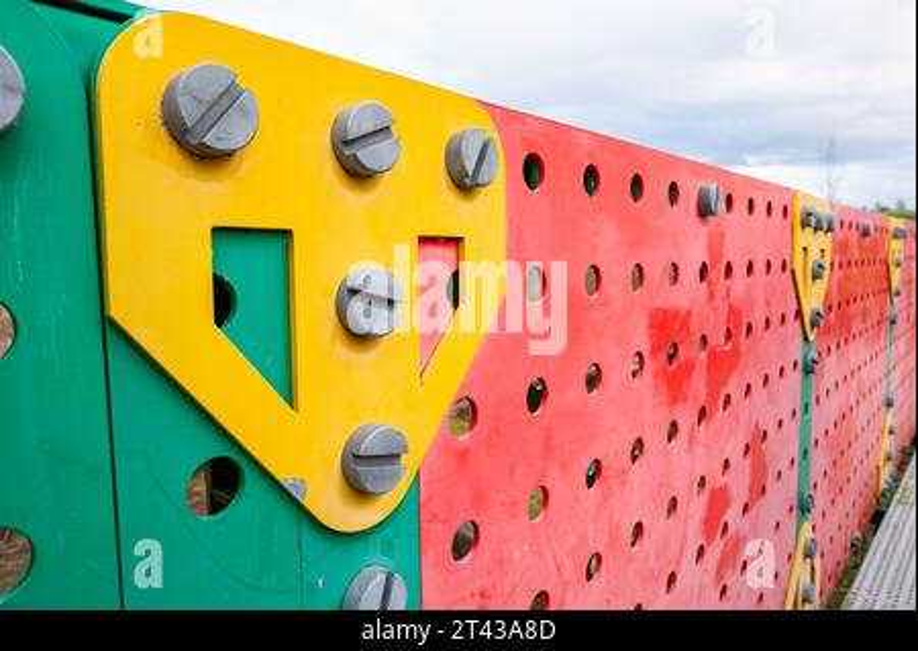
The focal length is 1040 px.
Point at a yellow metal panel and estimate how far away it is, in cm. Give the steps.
Pixel: (321, 247)
Endpoints: (174, 15), (402, 492)
Size in the image = sqrt((402 - 174)^2 + (492 - 15)^2) = 529 px
Real size ≈ 40.7 cm
Depth = focal length * real size / size in the image = 1040 * 40.7 / 529 = 80.0 cm
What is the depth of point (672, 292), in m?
1.424
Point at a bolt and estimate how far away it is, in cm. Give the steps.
Pixel: (211, 111)
Endpoints: (172, 80), (249, 141)
Size in the image = sqrt((249 - 172)^2 + (141 - 80)^2) = 98 px
Real size ≈ 6.8 cm
Depth = focal length * real size / size in the image = 1040 * 6.8 / 98 = 72.2 cm
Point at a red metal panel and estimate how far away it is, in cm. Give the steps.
Pixel: (629, 403)
Endpoints: (588, 607), (674, 158)
Size in the image = sqrt((674 - 588)^2 + (607 - 158)^2) = 457 px
Real size ≈ 58.4 cm
Depth = focal length * real size / size in the image = 1040 * 58.4 / 457 = 132.9 cm
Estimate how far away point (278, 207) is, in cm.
79.0
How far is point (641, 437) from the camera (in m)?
1.361
